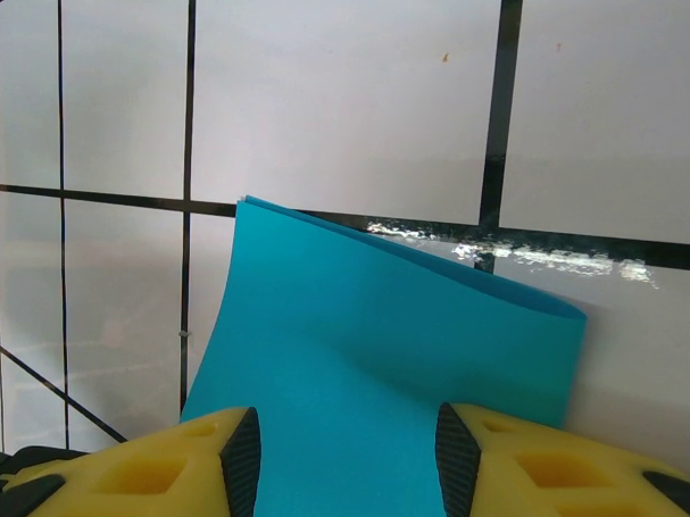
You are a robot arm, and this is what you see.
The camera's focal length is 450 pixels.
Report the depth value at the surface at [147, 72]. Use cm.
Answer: About 15.5 centimetres.
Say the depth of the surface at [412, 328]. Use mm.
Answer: About 96 millimetres.
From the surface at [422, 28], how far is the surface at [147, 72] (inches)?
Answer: About 4.2 inches.
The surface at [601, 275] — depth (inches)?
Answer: About 3.0 inches.
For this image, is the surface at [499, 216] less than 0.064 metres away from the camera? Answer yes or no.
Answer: No.
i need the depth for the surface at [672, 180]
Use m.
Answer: About 0.069 metres.
